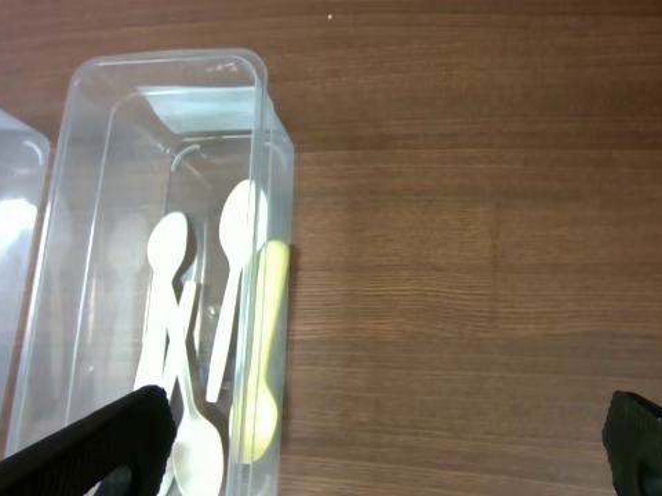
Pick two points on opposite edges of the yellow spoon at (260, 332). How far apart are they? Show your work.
Physical size ≈ 15.4 cm
Edges: (252, 462), (267, 243)
Size in the image = √((267 − 252)² + (462 − 243)²) = 220 px
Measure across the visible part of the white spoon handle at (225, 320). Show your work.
Physical size ≈ 10.2 cm
Edges: (210, 401), (236, 267)
Size in the image = √((236 − 210)² + (401 − 267)²) = 136 px
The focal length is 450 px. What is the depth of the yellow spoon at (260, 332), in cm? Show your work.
Distance = focal length × physical size / size in the image = 450 × 15.4 / 220 = 31.5 cm
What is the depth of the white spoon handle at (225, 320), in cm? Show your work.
Distance = focal length × physical size / size in the image = 450 × 10.2 / 136 = 33.8 cm
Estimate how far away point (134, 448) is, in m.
0.081
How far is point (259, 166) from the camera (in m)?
0.279
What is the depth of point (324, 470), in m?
0.317
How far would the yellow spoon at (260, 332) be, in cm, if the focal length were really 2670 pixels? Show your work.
Distance = focal length × physical size / size in the image = 2670 × 15.4 / 220 = 186.9 cm
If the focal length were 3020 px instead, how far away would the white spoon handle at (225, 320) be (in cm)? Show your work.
Distance = focal length × physical size / size in the image = 3020 × 10.2 / 136 = 226.5 cm
